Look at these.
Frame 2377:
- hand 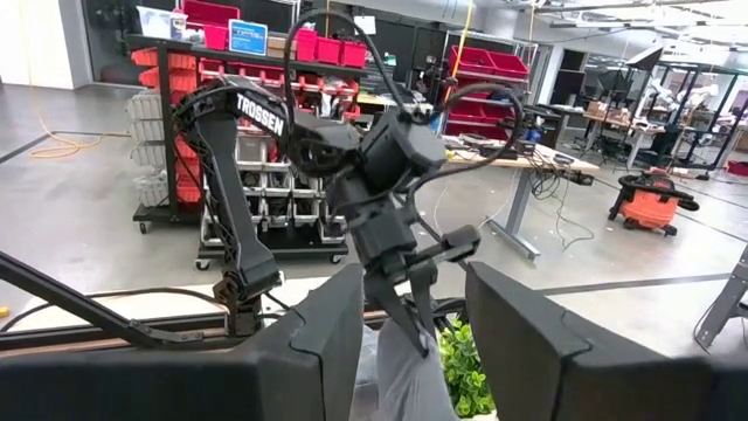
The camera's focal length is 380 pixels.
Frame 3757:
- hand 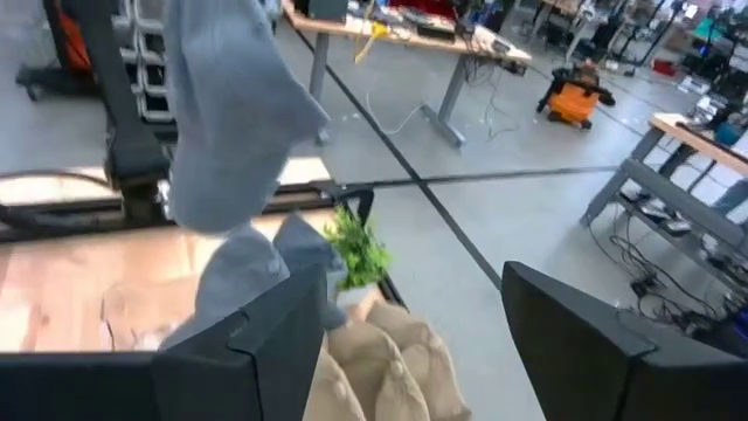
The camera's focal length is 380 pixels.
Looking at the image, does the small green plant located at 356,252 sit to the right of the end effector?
no
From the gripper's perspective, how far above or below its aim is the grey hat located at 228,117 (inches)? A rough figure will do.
1 inch up
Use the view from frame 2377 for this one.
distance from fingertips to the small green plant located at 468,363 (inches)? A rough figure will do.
around 17 inches
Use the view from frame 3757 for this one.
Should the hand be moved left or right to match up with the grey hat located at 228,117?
left
